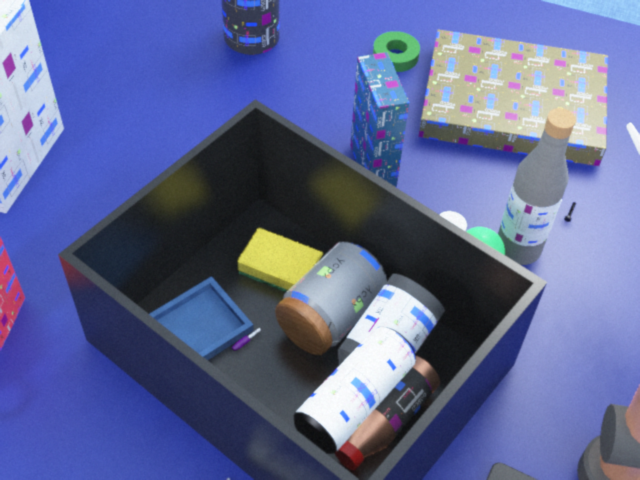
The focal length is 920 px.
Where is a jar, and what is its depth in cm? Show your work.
Pixel: (330, 298)
Opposite edges: (290, 338), (373, 256)
Apparent span = √((373 − 290)² + (338 − 256)²) = 117 px
True span ≈ 13.5 cm
Depth = focal length × true span ÷ apparent span = 920 × 13.5 ÷ 117 = 106.2 cm
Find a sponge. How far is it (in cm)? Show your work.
Pixel: (276, 260)
Opposite edges: (269, 285), (288, 239)
Apparent span = √((288 − 269)² + (285 − 239)²) = 50 px
True span ≈ 6.3 cm
Depth = focal length × true span ÷ apparent span = 920 × 6.3 ÷ 50 = 115.9 cm
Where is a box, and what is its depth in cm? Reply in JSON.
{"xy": [378, 117], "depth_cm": 111.0}
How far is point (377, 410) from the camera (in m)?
0.977
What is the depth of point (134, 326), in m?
0.924
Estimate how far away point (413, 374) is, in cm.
100.4
